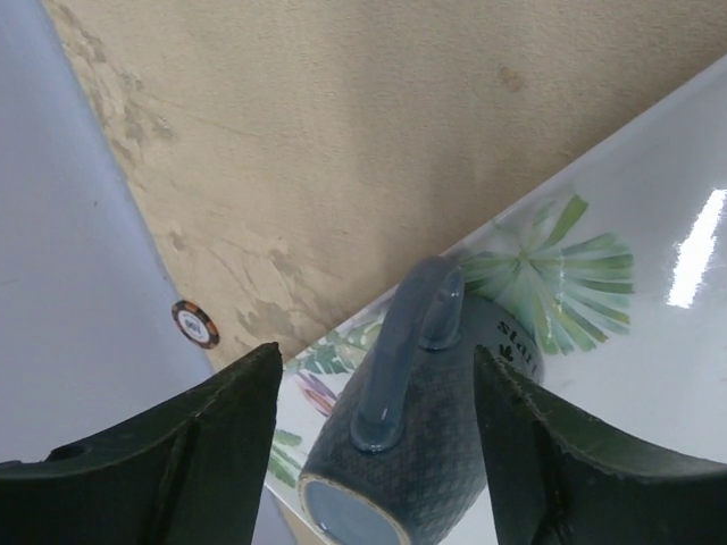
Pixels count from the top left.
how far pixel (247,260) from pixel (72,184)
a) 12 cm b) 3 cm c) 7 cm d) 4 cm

a

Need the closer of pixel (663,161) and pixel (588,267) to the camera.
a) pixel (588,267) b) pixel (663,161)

b

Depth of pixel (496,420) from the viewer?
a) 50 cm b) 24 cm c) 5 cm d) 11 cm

d

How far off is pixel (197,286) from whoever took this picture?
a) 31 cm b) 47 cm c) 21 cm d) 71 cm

a

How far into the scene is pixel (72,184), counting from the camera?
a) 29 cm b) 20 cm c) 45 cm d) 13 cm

a

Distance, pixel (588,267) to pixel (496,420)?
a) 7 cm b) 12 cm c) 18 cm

a

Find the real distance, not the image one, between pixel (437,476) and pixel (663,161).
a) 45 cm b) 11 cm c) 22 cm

b

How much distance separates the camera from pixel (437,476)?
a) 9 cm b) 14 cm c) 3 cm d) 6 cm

b

